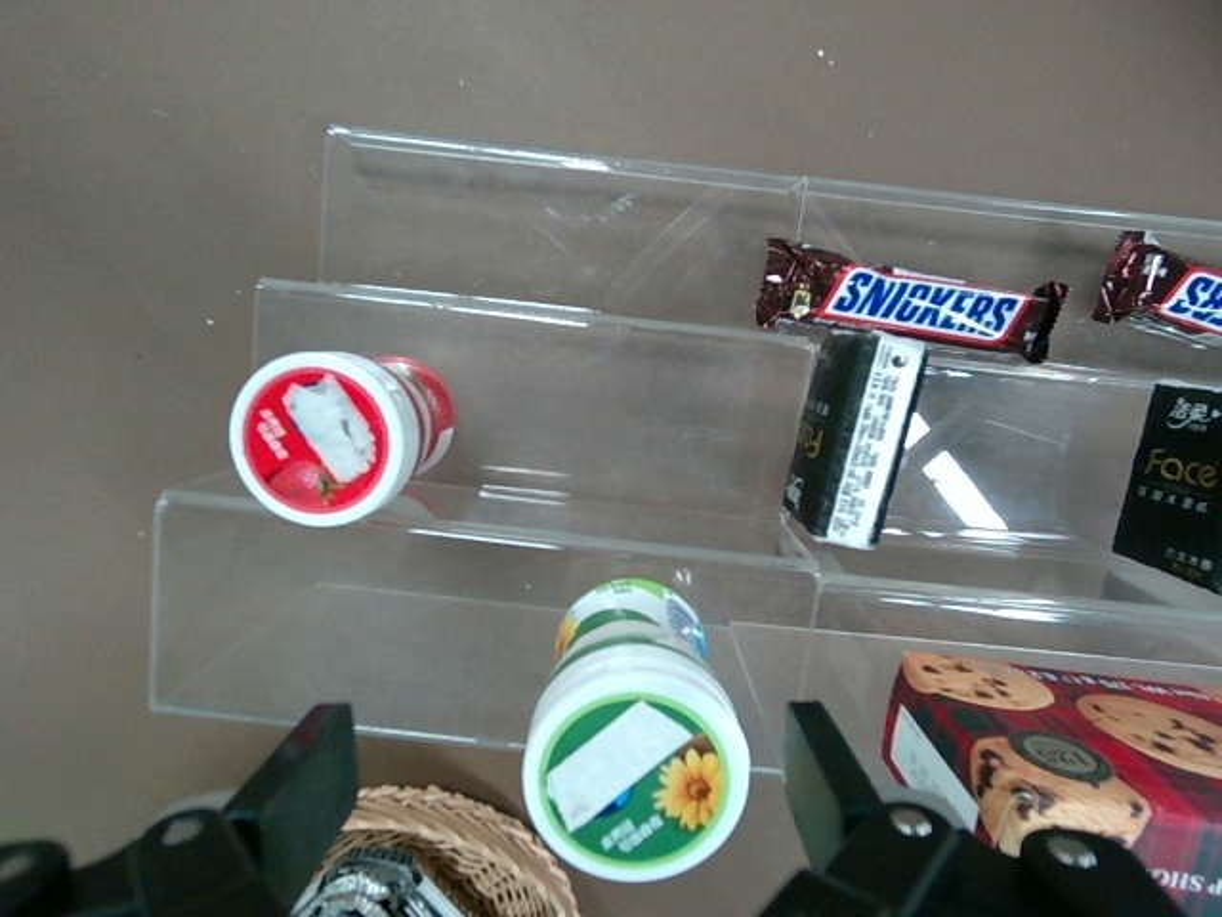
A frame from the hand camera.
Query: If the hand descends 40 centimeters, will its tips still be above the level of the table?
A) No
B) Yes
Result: A
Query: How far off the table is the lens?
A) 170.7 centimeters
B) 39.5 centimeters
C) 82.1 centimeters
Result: B
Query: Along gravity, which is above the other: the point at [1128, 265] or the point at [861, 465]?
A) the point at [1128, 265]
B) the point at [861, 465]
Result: B
